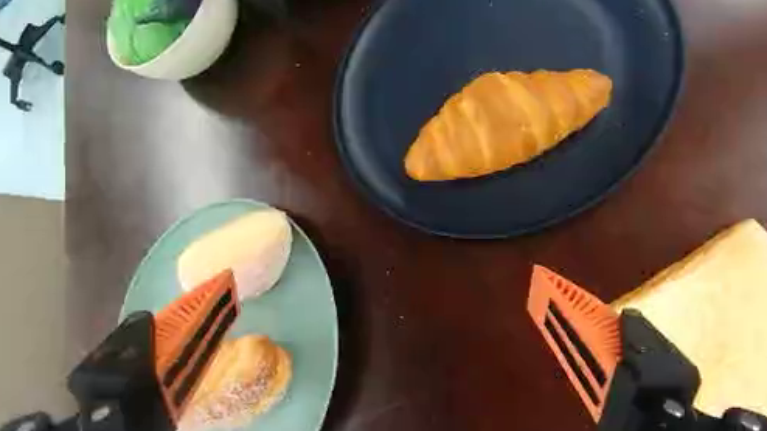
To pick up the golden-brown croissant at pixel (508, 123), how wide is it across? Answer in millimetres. 65 mm
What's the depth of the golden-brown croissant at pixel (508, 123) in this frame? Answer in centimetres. 23.9 cm
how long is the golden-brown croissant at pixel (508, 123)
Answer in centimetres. 13.4 cm
